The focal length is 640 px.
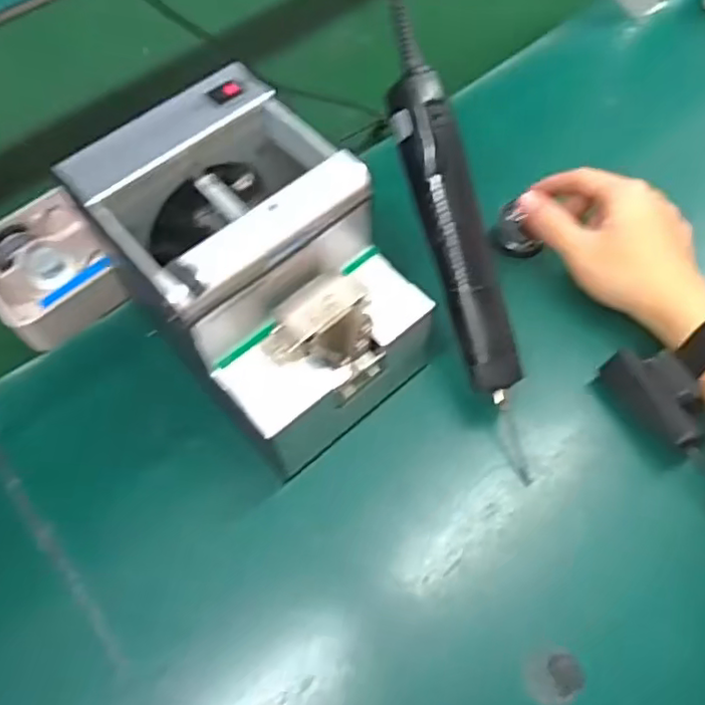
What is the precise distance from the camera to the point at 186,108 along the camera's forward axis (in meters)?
0.368

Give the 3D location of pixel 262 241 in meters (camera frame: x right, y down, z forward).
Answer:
(-0.046, -0.057, 0.326)

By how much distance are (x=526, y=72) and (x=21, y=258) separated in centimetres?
46.4

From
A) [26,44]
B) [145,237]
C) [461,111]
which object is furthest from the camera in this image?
[26,44]

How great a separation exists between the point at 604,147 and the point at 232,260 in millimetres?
466

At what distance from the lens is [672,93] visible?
612mm

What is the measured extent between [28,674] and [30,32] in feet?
3.663

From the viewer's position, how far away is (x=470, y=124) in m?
0.593

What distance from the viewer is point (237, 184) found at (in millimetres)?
399

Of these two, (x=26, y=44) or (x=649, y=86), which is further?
(x=26, y=44)

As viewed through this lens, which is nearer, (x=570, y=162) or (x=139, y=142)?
(x=139, y=142)

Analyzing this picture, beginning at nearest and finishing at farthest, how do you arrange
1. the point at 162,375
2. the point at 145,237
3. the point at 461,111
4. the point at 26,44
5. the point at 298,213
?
the point at 298,213 → the point at 145,237 → the point at 162,375 → the point at 461,111 → the point at 26,44

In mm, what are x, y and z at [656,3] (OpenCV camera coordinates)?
(284, -326, 598)

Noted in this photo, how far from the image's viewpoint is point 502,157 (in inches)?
24.29

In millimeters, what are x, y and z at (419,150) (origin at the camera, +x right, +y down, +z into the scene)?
(41, -124, 393)

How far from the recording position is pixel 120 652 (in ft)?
2.285

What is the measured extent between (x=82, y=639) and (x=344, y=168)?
1.861 feet

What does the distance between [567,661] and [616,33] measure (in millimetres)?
542

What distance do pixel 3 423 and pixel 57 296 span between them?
9.2 centimetres

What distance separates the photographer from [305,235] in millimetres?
338

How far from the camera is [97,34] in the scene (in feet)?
4.285

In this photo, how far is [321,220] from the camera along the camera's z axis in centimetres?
33.9

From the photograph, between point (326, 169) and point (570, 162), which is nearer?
point (326, 169)
